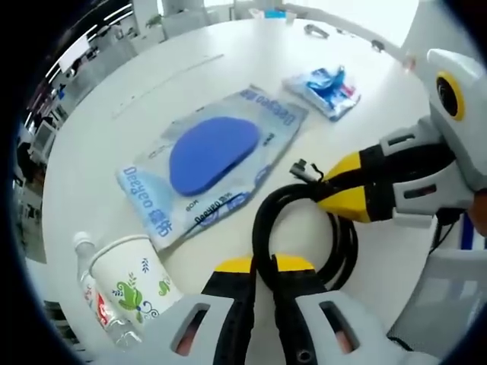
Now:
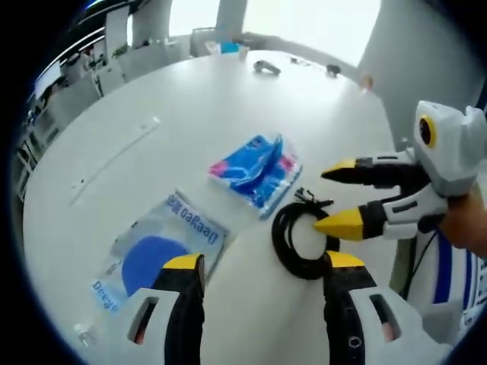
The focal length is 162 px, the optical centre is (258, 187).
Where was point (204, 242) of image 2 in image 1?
[279, 123]
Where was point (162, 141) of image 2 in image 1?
[228, 63]
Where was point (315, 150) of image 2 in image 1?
[369, 91]
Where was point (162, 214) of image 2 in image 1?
[234, 102]
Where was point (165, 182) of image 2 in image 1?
[235, 86]
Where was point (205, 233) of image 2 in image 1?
[282, 116]
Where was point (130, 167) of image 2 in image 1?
[194, 79]
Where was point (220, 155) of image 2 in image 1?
[288, 75]
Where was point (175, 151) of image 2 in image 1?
[243, 69]
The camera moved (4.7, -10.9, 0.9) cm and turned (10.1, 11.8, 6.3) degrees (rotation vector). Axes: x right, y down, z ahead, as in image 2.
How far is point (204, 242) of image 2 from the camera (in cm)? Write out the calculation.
Same point in image 1: (279, 123)
Lens distortion: too large to triangulate
Depth ≈ 18.1 cm
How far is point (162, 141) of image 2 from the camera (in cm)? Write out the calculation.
Same point in image 1: (228, 63)
Lens distortion: too large to triangulate
Depth ≈ 27.6 cm
